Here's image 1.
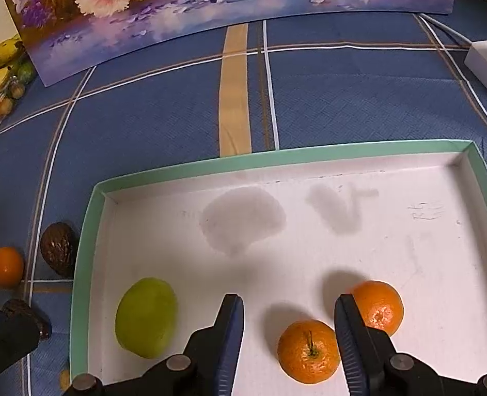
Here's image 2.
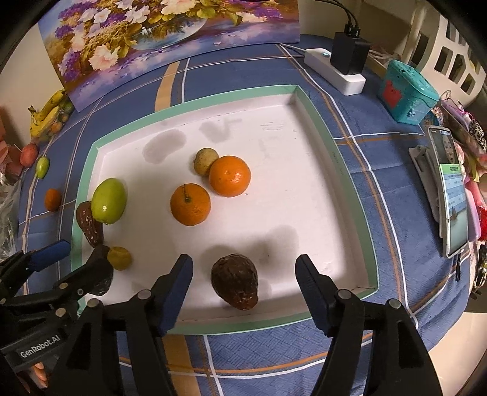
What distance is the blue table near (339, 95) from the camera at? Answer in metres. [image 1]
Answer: 0.253
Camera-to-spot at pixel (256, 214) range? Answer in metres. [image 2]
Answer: 0.162
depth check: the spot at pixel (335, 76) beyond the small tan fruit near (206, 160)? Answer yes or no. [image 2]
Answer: Yes.
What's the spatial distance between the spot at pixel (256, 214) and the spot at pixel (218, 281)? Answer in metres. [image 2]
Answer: 0.067
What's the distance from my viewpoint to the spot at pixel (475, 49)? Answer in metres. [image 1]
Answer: 0.230
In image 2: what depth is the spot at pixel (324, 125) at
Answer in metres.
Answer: 0.156
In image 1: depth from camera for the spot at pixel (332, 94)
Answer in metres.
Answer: 0.254
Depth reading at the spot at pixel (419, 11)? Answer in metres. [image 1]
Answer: 0.302
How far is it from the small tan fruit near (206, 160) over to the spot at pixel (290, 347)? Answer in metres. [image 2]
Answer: 0.179
